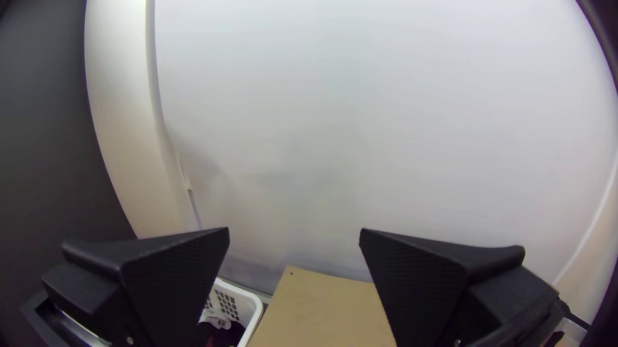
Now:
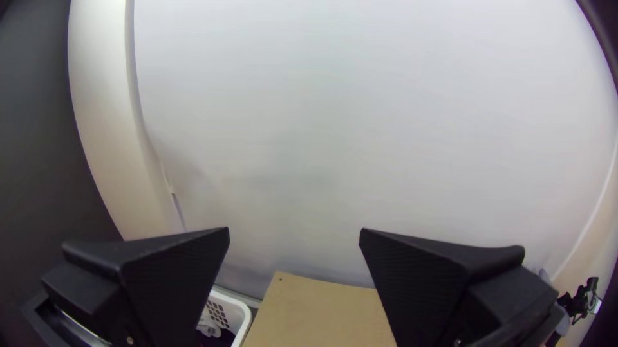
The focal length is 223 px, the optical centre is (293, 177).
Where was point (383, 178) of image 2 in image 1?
[391, 179]
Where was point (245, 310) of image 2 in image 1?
[257, 302]
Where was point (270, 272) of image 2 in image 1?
[281, 267]
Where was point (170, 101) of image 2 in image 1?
[191, 101]
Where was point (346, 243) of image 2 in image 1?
[353, 240]
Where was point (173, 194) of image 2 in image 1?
[189, 190]
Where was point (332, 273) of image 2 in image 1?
[340, 269]
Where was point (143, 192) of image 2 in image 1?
[160, 187]
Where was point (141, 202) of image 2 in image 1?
[157, 197]
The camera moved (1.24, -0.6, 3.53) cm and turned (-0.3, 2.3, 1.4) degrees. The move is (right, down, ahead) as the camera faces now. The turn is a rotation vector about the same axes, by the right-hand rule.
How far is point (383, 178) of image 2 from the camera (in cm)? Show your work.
Same point in image 1: (391, 179)
Lens distortion: too large to triangulate
Depth by eye ≈ 47.0 cm
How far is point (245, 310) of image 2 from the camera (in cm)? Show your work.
Same point in image 1: (257, 302)
Lens distortion: too large to triangulate
Depth by eye ≈ 51.3 cm
